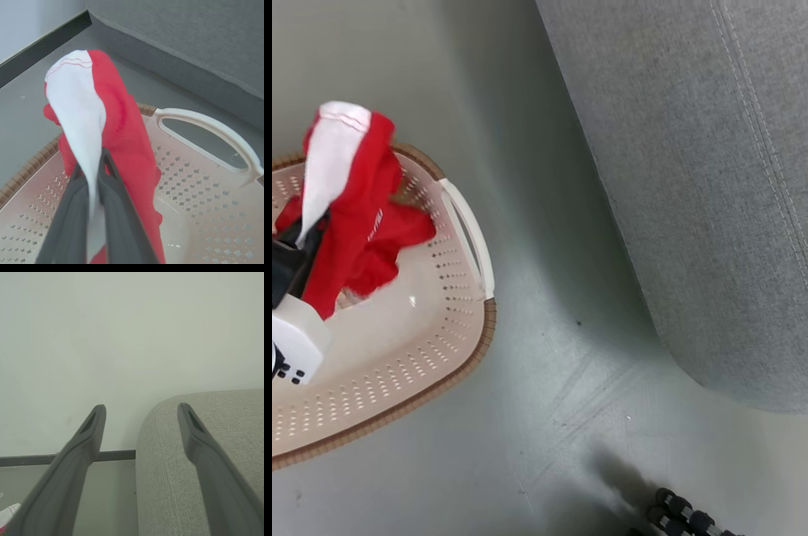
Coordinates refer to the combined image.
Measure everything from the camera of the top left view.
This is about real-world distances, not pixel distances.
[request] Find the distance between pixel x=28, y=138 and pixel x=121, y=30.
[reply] approx. 26.7 centimetres
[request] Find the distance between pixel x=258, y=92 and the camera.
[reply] approx. 27.8 centimetres
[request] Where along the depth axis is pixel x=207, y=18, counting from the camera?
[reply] approx. 24.0 centimetres
